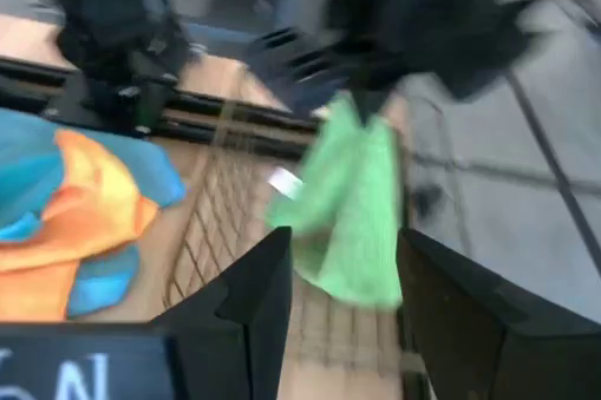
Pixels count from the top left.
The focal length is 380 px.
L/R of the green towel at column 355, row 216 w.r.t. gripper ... Right
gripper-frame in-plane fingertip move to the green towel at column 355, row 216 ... Right 1.3 in, then down 2.9 in
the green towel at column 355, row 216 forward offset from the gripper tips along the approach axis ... 6.9 in
